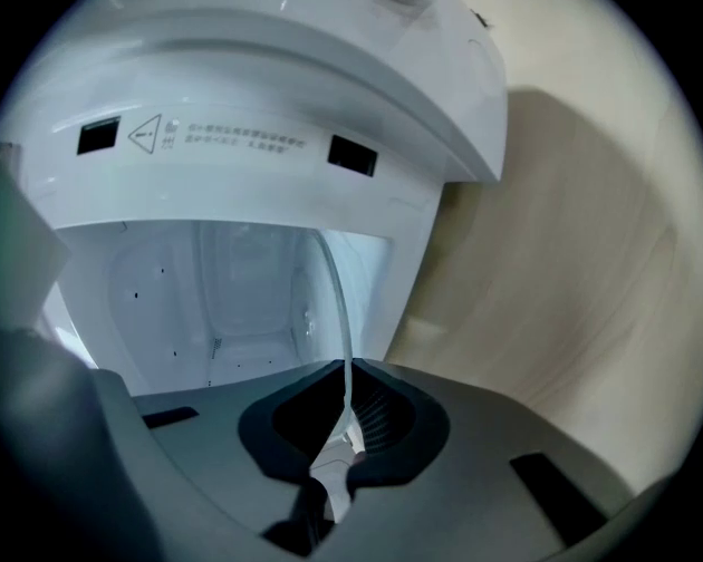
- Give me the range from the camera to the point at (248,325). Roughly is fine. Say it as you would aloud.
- three hundred twenty-one millimetres
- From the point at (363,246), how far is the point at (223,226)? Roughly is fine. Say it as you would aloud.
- two hundred sixty millimetres
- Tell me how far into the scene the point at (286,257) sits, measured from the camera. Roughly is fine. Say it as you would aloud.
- three hundred five millimetres
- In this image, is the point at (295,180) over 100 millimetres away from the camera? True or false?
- false
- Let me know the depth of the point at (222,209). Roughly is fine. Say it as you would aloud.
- forty-seven millimetres
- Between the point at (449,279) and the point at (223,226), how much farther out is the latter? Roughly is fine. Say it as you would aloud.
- one hundred twenty-four millimetres
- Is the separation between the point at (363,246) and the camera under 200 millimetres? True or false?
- true
